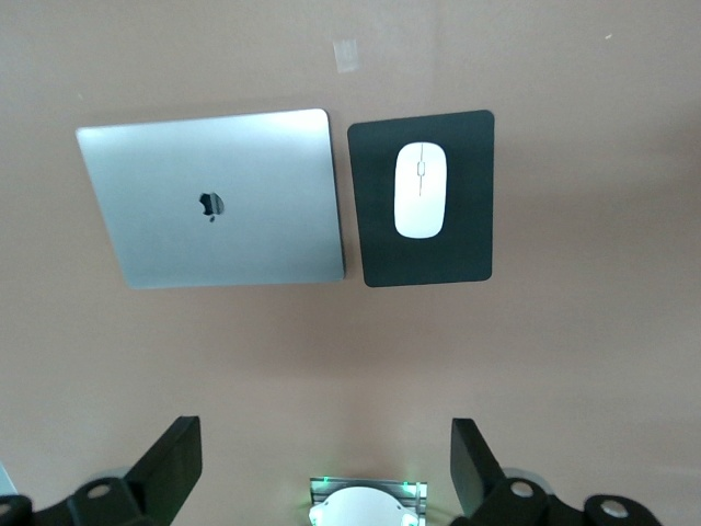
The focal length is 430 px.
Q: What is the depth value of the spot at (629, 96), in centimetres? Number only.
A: 44.1
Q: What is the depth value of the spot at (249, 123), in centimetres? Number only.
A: 47.7
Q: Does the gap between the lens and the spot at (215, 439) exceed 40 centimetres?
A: yes
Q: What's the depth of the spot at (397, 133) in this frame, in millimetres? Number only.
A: 477
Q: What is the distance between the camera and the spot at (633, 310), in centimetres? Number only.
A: 54.3
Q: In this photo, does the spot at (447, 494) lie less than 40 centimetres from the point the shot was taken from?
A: no
